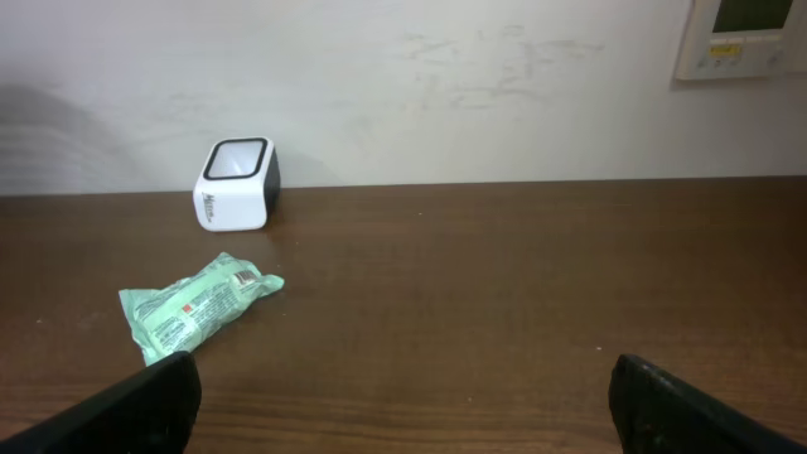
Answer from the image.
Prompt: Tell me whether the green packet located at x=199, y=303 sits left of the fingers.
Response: Yes

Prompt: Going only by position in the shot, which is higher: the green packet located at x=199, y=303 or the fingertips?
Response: In the shot, the green packet located at x=199, y=303 appears higher than the fingertips.

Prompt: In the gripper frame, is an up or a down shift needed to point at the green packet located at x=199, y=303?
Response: It's down in the gripper's frame.

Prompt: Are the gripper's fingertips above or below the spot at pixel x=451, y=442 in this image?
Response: In the image, the gripper's fingertips are above the spot at pixel x=451, y=442.

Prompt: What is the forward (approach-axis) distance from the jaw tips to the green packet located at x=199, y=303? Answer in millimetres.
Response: Estimated 192 mm.

